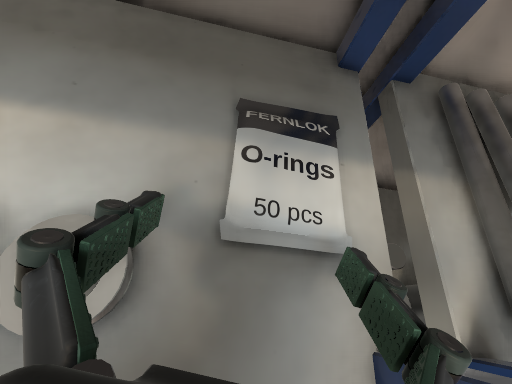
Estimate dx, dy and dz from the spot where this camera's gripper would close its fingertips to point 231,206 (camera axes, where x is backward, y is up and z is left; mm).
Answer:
(-51, 19, 21)

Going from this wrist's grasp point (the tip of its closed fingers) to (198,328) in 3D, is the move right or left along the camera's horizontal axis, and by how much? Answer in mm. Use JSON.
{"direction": "left", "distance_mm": 42}

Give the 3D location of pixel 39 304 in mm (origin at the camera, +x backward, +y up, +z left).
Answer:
(-70, -32, 63)

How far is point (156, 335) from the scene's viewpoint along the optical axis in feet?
0.575

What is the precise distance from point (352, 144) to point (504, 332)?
0.762ft

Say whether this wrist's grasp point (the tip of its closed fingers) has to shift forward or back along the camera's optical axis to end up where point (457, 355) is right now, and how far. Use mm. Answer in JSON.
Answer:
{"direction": "back", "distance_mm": 75}

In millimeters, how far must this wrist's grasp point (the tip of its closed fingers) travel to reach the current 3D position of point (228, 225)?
50

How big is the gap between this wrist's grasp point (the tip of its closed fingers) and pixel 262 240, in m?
0.046

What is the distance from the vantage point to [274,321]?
0.194 m

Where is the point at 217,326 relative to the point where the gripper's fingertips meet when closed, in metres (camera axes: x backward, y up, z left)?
(-0.017, -0.071, 0.028)

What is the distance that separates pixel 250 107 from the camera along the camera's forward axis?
27.9 centimetres

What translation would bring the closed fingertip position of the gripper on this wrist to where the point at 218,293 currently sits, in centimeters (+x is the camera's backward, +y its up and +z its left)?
(-2.7, -5.0, 2.9)

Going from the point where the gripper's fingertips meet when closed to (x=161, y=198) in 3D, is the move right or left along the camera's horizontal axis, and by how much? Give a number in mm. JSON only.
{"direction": "left", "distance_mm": 60}

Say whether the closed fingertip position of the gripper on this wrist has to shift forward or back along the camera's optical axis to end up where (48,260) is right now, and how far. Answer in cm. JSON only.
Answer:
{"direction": "back", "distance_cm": 8.7}

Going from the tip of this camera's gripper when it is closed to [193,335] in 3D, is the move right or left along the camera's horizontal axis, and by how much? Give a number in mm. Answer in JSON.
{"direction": "left", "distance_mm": 45}

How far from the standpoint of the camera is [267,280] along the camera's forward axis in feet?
0.676

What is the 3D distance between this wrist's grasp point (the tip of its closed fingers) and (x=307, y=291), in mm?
82

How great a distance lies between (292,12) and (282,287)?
1.176 feet

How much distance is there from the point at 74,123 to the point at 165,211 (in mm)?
129

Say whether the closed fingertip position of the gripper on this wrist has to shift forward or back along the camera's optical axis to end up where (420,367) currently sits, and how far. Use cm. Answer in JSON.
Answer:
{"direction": "back", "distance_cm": 8.1}
